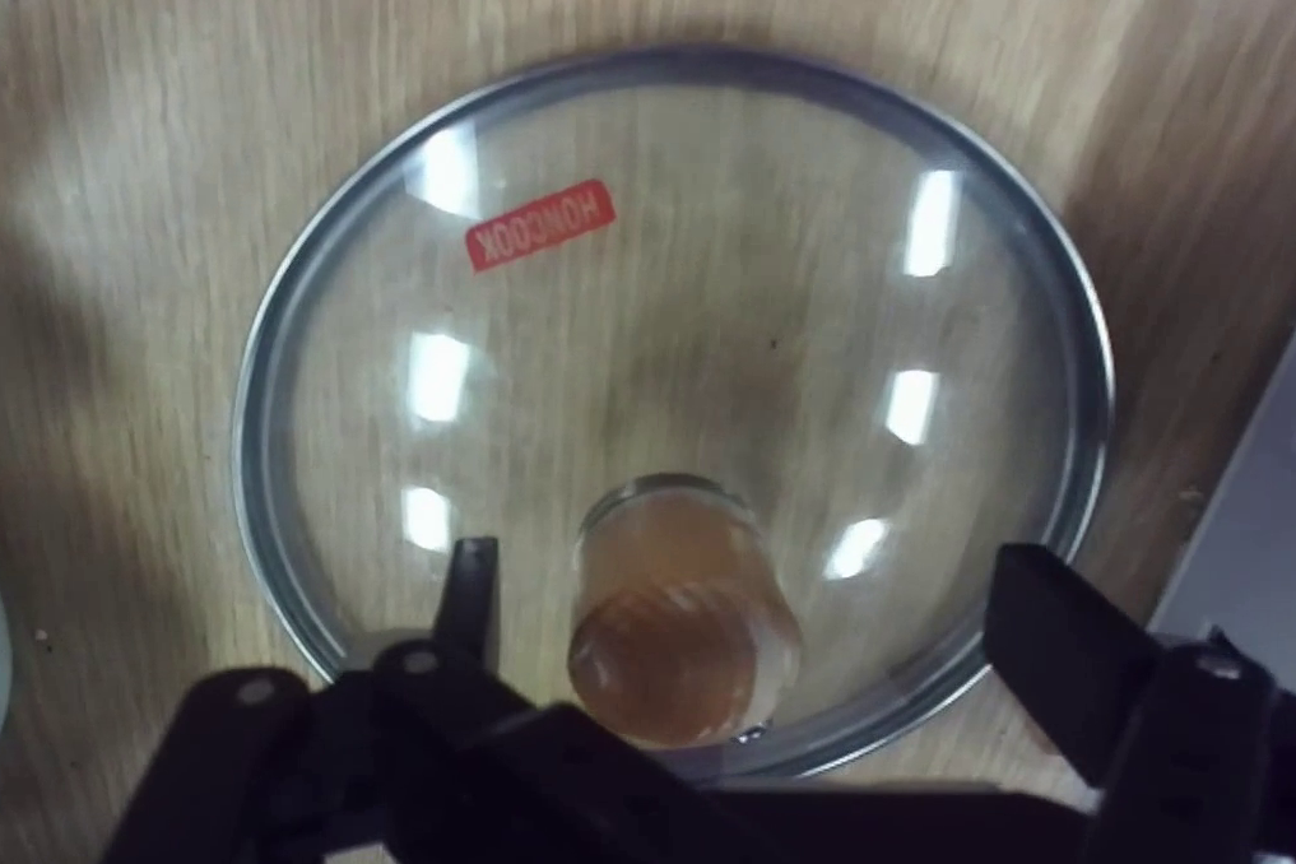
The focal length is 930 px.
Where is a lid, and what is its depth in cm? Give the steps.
Pixel: (687, 263)
Opposite edges: (272, 286), (1088, 513)
Size in the image = √((1088 - 272)² + (513 - 286)²) = 847 px
Physical size ≈ 17.0 cm
Depth = focal length × physical size / size in the image = 930 × 17.0 / 847 = 18.7 cm
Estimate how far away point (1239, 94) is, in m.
0.167
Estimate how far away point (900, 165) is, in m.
0.168
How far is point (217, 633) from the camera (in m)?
0.228
